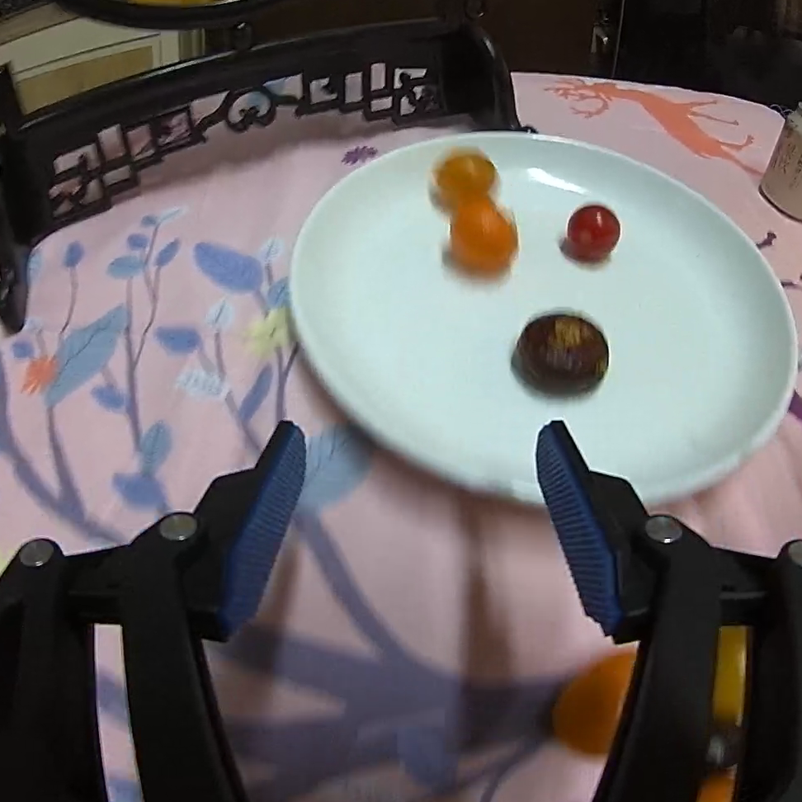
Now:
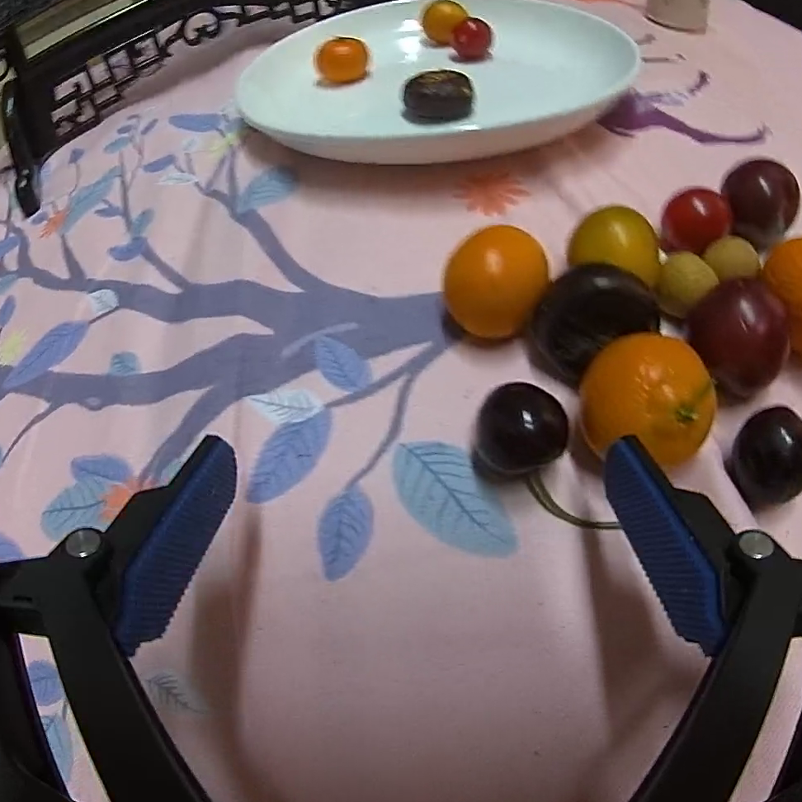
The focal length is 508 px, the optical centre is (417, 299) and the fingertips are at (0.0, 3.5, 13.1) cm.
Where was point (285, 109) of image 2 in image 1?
[353, 310]
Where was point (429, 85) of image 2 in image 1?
[557, 351]
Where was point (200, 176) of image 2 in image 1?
[234, 385]
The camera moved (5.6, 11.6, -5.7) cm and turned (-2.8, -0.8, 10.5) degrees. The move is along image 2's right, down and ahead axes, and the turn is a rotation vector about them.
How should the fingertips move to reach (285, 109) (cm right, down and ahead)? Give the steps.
In image 1: (353, 310)
Lens distortion: too large to triangulate
Depth by eye ≈ 30.0 cm
Right of the camera ≈ -8.5 cm
Down from the camera ≈ -12.1 cm
Offset = (right, down, depth) − fingertips = (-8.5, -12.1, 30.0) − (0.0, 3.5, 13.1) = (-8.5, -15.6, 16.9) cm
If I closed now, would that point be between the fingertips? no
